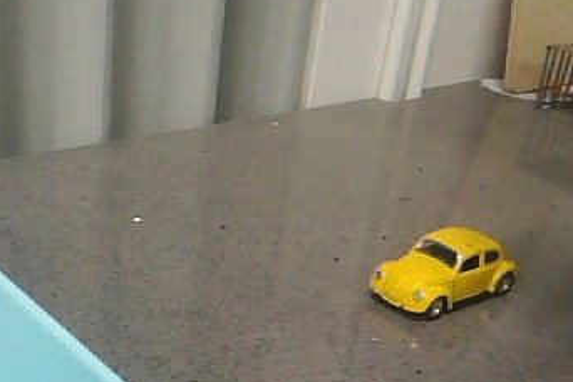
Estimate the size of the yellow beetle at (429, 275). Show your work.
Real span ≈ 9.0 cm
Opposite edges: (379, 294), (504, 249)
Span in the image = √((504 − 379)² + (294 − 249)²) = 133 px
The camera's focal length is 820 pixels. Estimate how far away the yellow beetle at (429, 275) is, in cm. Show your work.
Depth = focal length × real span / span in the image = 820 × 9.0 / 133 = 55.5 cm
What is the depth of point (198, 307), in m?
0.51
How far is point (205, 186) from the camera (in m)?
0.69
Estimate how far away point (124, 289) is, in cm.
52.5
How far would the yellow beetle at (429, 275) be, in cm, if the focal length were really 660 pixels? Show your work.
Depth = focal length × real span / span in the image = 660 × 9.0 / 133 = 44.7 cm
